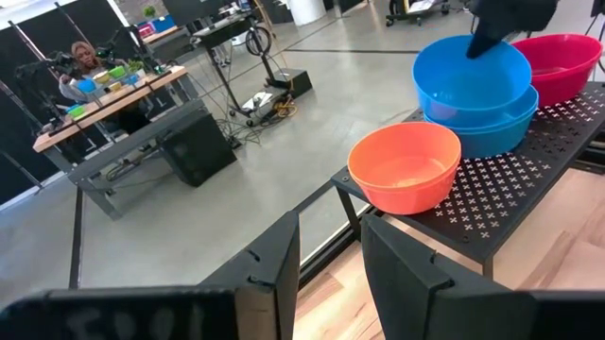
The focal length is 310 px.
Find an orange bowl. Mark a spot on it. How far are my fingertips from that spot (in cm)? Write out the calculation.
Where the fingertips would meet: pixel (333, 226), depth ≈ 11.0 cm
Orange bowl: pixel (404, 159), depth ≈ 38.3 cm
Ahead = object depth - fingertip depth = 38.3 - 11.0 = 27.3 cm
Right of the fingertips ≈ 11.4 cm
Down from the fingertips ≈ -3.6 cm
Total distance = √(ahead² + right² + down²) = √(27.3² + 11.4² + (-3.6)²) = 29.8 cm
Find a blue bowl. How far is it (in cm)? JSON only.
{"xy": [467, 86], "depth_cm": 39.2}
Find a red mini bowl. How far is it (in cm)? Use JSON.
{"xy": [561, 55], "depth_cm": 41.5}
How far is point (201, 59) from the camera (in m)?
3.67
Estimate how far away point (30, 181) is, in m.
3.67
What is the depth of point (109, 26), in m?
3.62
